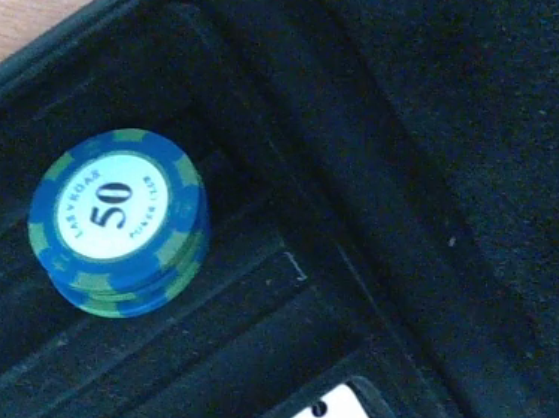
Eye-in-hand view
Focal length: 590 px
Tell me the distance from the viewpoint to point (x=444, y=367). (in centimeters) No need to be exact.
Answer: Approx. 13 centimeters
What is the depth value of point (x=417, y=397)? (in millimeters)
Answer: Approx. 136 millimeters
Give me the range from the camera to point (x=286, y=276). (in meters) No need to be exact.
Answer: Approx. 0.15 meters
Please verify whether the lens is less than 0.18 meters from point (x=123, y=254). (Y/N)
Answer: Y
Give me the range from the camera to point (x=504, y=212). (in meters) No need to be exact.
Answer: Approx. 0.12 meters
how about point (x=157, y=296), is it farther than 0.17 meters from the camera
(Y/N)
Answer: N
